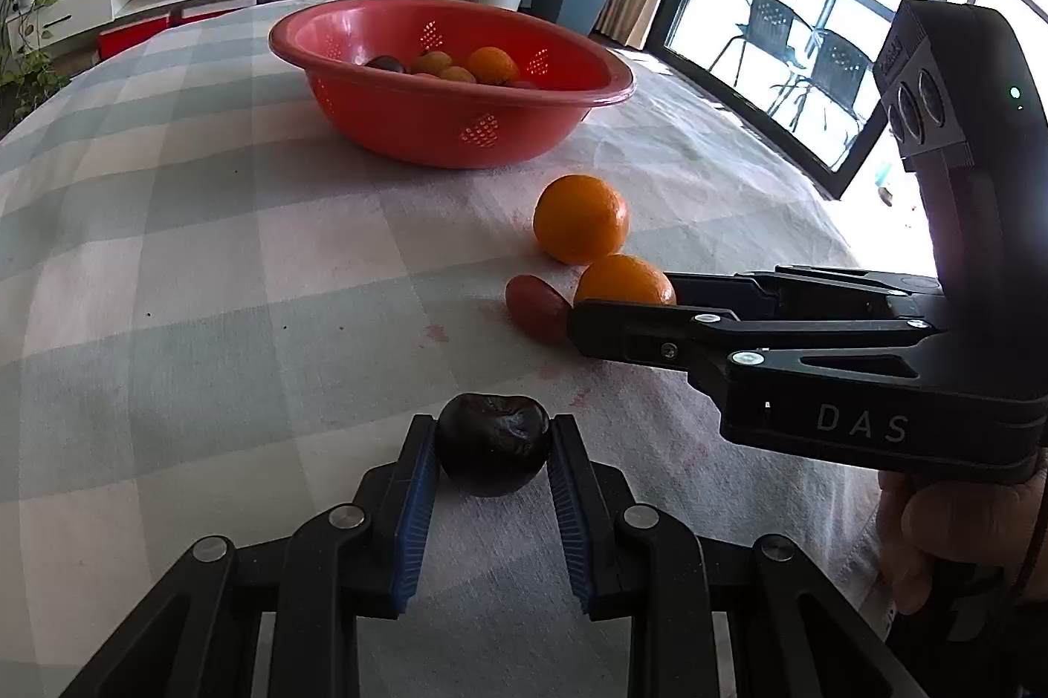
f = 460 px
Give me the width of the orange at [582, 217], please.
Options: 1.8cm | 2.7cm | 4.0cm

4.0cm

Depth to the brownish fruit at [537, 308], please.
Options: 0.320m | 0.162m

0.162m

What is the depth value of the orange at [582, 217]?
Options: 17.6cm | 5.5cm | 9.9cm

17.6cm

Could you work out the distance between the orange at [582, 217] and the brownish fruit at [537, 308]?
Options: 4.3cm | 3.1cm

4.3cm

